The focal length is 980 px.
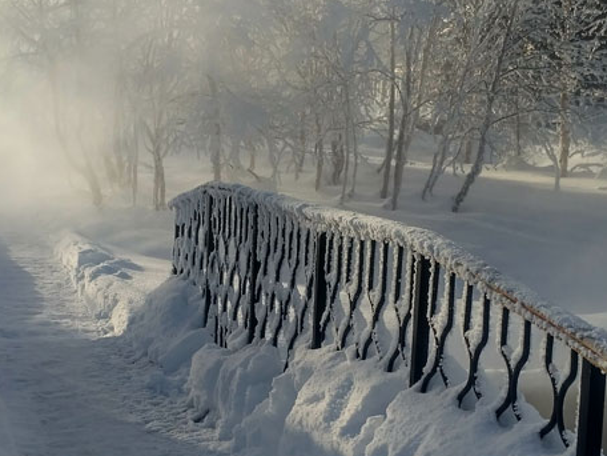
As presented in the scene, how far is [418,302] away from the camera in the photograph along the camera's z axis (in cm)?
486

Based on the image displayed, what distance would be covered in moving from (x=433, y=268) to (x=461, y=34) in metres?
19.3

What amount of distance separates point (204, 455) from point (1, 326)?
4.32m

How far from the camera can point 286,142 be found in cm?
2700

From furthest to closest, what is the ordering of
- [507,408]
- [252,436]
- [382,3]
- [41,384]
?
[382,3] > [41,384] > [252,436] > [507,408]

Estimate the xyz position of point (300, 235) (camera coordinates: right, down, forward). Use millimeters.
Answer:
(-25, 50, 6550)

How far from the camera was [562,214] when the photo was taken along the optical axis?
22220mm

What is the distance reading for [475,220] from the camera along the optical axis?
826 inches

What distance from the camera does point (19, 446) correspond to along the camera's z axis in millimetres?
5958

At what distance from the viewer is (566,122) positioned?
2978cm

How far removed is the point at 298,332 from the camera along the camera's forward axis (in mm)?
6403

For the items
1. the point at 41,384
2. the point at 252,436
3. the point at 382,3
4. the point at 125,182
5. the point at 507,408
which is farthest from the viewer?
the point at 125,182

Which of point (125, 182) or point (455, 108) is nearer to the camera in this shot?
point (455, 108)

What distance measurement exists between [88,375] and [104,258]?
601cm

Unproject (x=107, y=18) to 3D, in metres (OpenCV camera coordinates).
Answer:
(-4.75, -5.06, 23.55)

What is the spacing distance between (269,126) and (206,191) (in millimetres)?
15102

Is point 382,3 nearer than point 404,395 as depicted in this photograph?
No

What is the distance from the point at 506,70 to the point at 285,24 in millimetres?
5250

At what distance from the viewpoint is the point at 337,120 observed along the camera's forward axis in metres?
24.1

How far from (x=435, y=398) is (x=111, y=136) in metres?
23.2

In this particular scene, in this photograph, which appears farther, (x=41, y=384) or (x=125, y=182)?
(x=125, y=182)

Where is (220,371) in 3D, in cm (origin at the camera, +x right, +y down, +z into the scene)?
(-59, 101, 689)

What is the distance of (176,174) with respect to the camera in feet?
105
